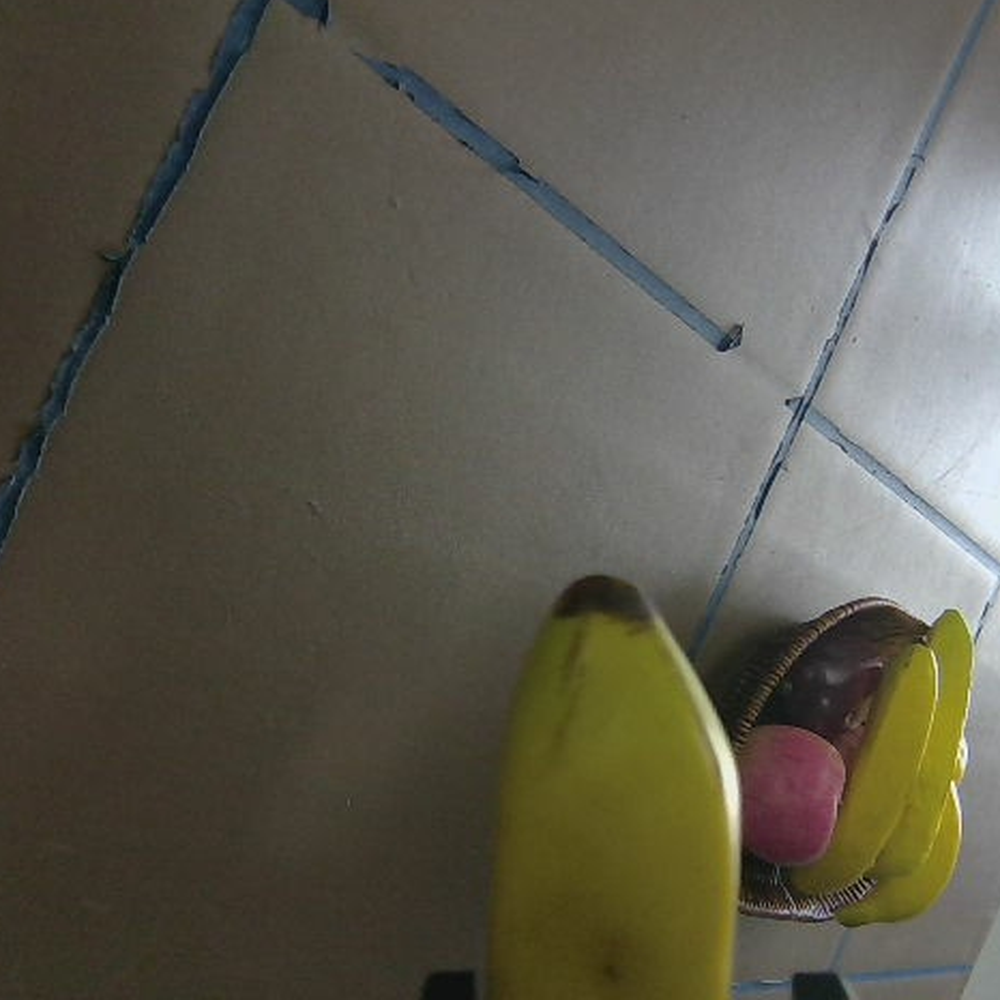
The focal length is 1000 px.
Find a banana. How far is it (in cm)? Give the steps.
Location: (619, 818)
Opposite edges: (501, 785), (737, 799)
Apparent size = sqrt((737 - 501)**2 + (799 - 785)**2) = 236 px
Real size ~ 3.6 cm
Distance = focal length * real size / apparent size = 1000 * 3.6 / 236 = 15.3 cm
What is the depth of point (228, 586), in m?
0.386
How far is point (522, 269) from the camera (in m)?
0.440
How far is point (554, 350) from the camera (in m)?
0.466
